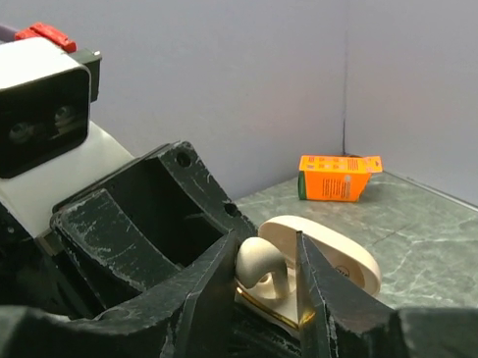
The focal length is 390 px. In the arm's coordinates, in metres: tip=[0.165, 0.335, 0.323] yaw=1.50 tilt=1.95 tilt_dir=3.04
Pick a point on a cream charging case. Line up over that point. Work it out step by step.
Cream charging case: at (345, 254)
Where the gripper would land: (268, 274)
Error right in the picture ≈ 0.029 m
Error up in the picture ≈ -0.005 m (as if seen from straight overhead; perspective puts the point's pixel above the landing spot)
Picture right, in the arm's axes = (cos(yaw), sin(yaw)) = (cos(1.50), sin(1.50)) = (0.071, 0.997)
Picture up, in the arm's axes = (-sin(yaw), cos(yaw)) = (-0.997, 0.071)
Move = error right × picture right + error up × picture up = 0.029 × (0.071, 0.997) + (-0.005) × (-0.997, 0.071) = (0.007, 0.029) m
New position = tip + move = (0.165, 0.335) + (0.007, 0.029) = (0.172, 0.364) m
Length of the move = √(0.007² + 0.029²) = 0.030 m
Already lined up (within 0.02 m)? 0.030 ≥ 0.02, so no
